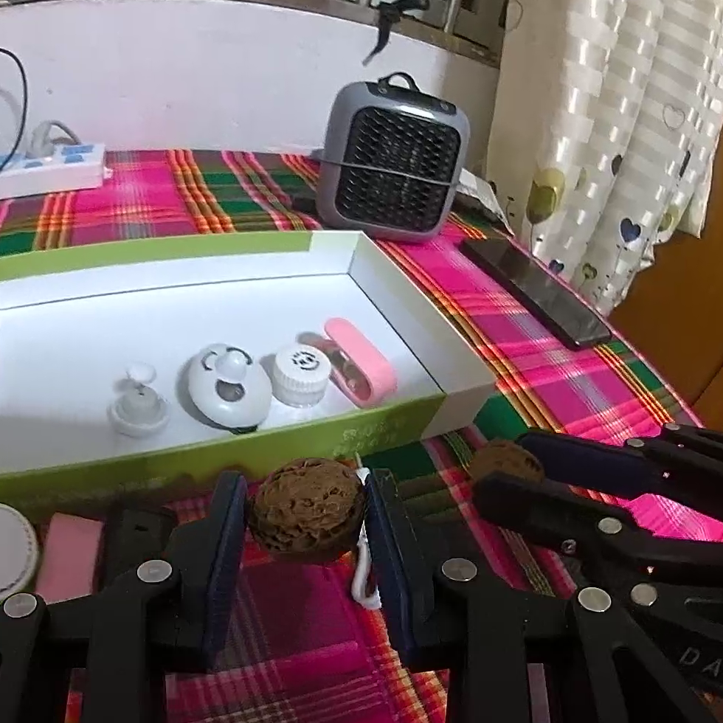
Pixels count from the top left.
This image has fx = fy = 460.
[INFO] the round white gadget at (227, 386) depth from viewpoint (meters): 0.19
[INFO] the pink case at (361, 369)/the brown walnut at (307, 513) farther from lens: pink case
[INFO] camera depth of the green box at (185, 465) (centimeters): 15
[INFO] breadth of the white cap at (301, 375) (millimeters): 27
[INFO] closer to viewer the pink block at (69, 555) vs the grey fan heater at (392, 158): pink block
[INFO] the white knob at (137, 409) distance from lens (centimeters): 18
